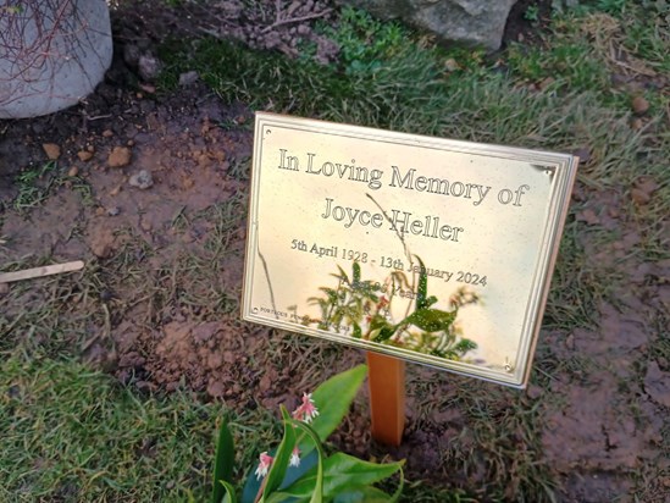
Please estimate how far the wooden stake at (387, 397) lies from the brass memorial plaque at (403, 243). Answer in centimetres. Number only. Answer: 15.3
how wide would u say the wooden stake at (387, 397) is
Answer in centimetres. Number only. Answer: 2.6
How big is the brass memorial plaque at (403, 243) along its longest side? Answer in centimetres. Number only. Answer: 20.4
